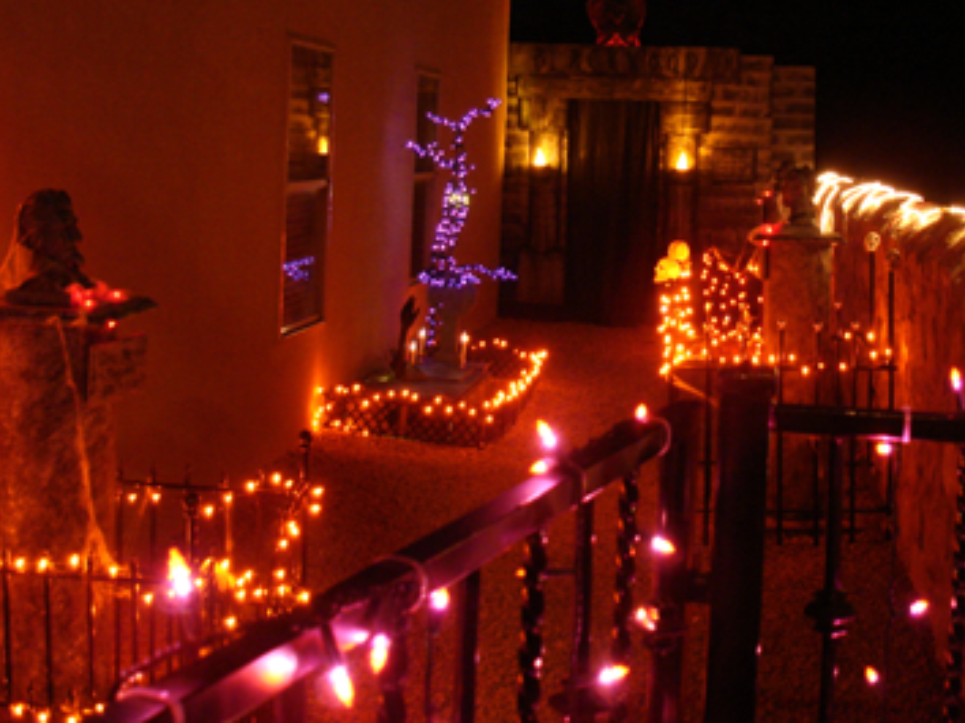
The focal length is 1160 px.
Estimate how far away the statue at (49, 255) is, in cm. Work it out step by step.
Opposite edges: (50, 188), (50, 307)
Real span ≈ 35.5 cm
Apparent span = 307 − 188 = 119 px
Depth = focal length × real span / apparent span = 1160 × 35.5 / 119 = 346.1 cm
